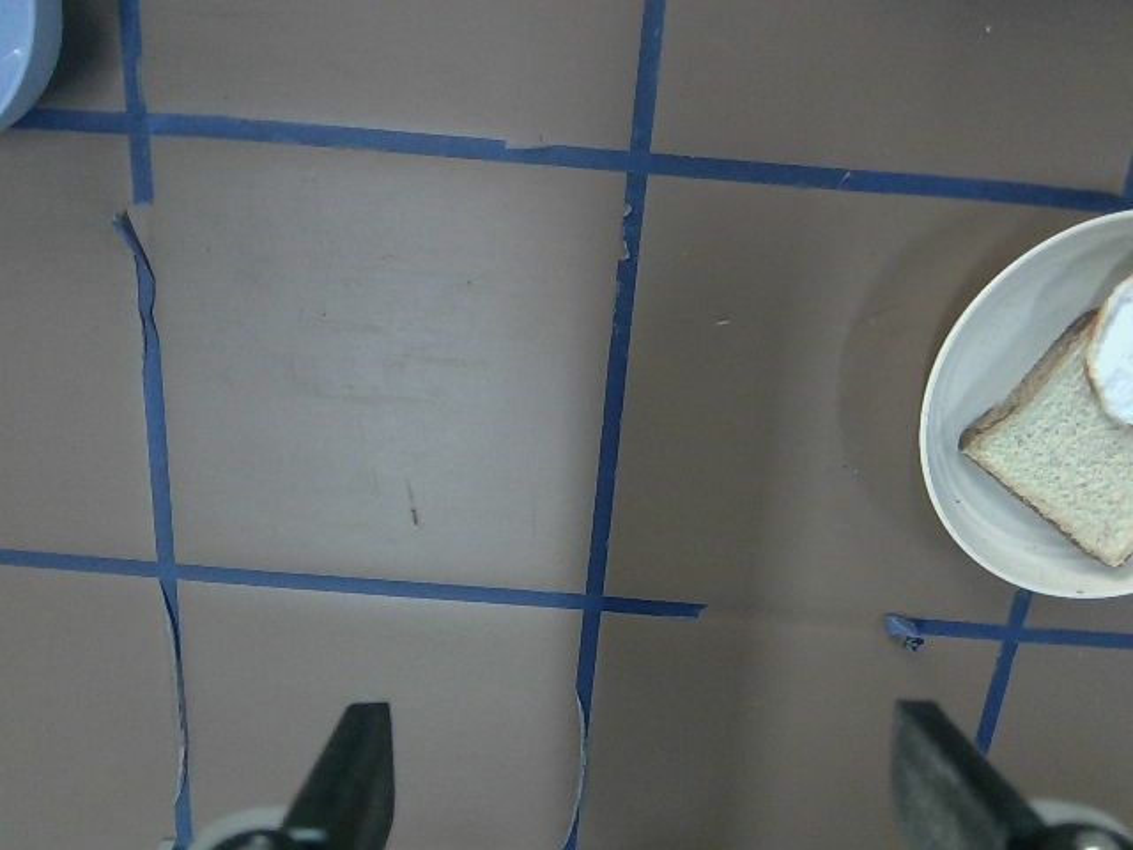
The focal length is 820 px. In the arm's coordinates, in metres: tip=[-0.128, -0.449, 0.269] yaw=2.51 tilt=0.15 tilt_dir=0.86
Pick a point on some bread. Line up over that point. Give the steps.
Bread: at (1048, 441)
Spot straight below the gripper: (603, 400)
Error right in the image ≈ 0.223 m
Error up in the image ≈ -0.022 m
Image right, in the arm's axes = (cos(yaw), sin(yaw)) = (cos(2.51), sin(2.51)) = (-0.807, 0.590)
Image up, in the arm's axes = (-sin(yaw), cos(yaw)) = (-0.590, -0.807)
Move = error right * image right + error up * image up = 0.223 * (-0.807, 0.590) + (-0.022) * (-0.590, -0.807) = (-0.167, 0.149) m
New position = tip + move = (-0.128, -0.449) + (-0.167, 0.149) = (-0.295, -0.300) m
Length of the move = sqrt((-0.167)^2 + 0.149^2) = 0.224 m
Already lined up (within 0.02 m)? 0.224 >= 0.02, so no
